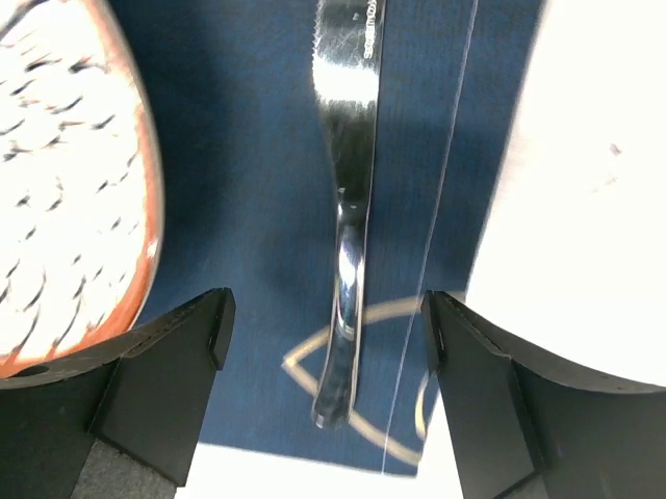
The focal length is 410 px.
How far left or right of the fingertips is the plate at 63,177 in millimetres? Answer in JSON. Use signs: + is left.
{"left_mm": 102}

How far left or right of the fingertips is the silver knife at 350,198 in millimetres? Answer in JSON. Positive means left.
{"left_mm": -9}

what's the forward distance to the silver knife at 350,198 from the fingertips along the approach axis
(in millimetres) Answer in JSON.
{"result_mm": 31}

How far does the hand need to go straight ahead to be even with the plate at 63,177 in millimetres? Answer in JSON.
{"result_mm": 39}

